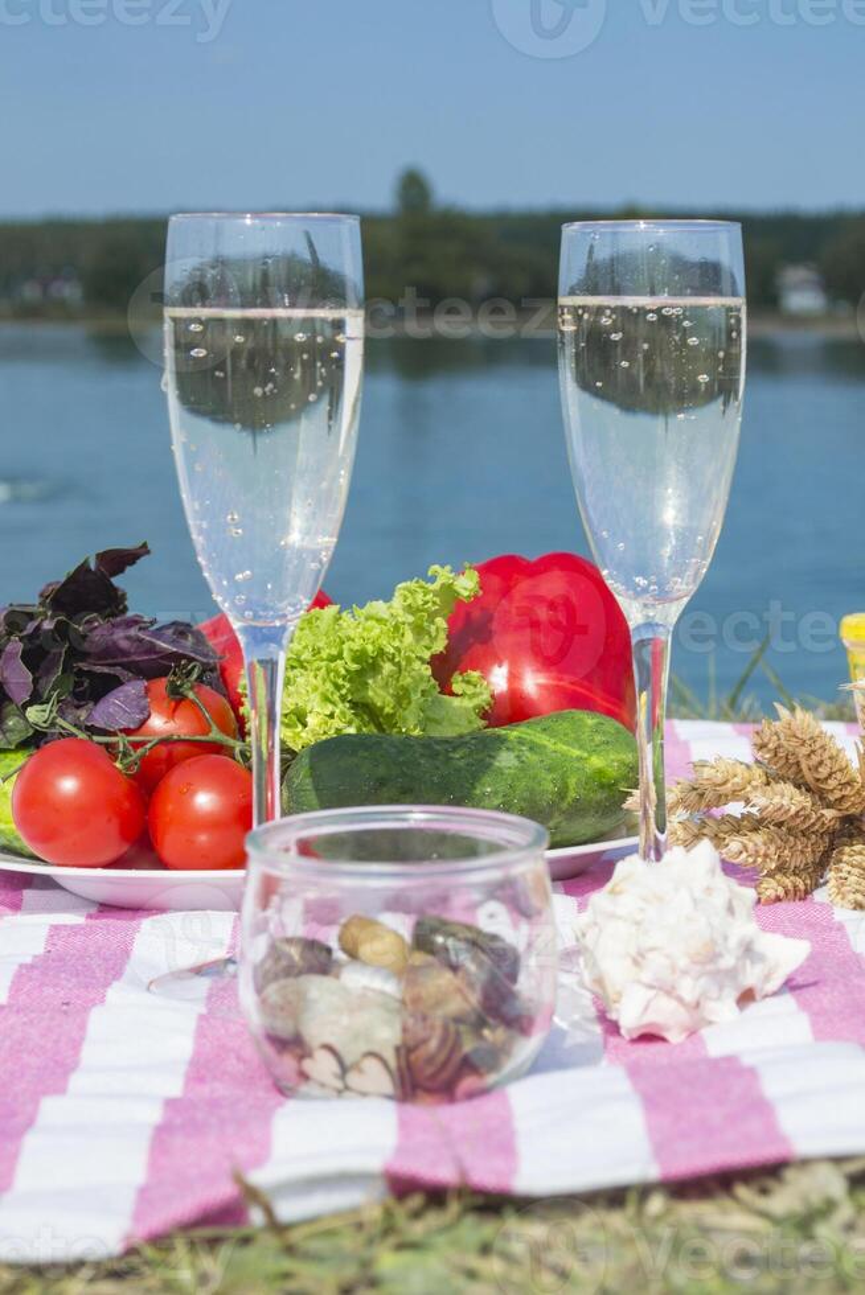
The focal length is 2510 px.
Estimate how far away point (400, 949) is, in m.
0.672
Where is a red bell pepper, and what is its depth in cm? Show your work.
Position in the image: (544, 641)
Edge pixels: (456, 607), (631, 675)
Span in pixels = √((631 - 456)² + (675 - 607)²) = 188 px
Real span ≈ 7.8 cm
Distance from the camera = focal length × real span / span in pixels = 2510 × 7.8 / 188 = 104.1 cm
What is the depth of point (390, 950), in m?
0.673
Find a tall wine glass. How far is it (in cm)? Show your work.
Position in the image: (654, 427)
Edge pixels: (654, 221), (654, 855)
Span in pixels = 855 - 221 = 634 px
Real span ≈ 19.6 cm
Distance from the camera = focal length × real span / span in pixels = 2510 × 19.6 / 634 = 77.6 cm
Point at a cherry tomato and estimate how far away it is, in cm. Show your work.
Position in the image: (77, 805)
Edge pixels: (27, 761), (126, 850)
Span in pixels = √((126 - 27)² + (850 - 761)²) = 133 px
Real span ≈ 4.6 cm
Distance from the camera = focal length × real span / span in pixels = 2510 × 4.6 / 133 = 86.8 cm
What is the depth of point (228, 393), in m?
0.745
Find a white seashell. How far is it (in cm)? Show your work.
Position in the image: (679, 945)
Edge pixels: (576, 929), (803, 961)
Span in pixels = √((803 - 576)² + (961 - 929)²) = 229 px
Real span ≈ 6.8 cm
Distance from the camera = focal length × real span / span in pixels = 2510 × 6.8 / 229 = 74.5 cm
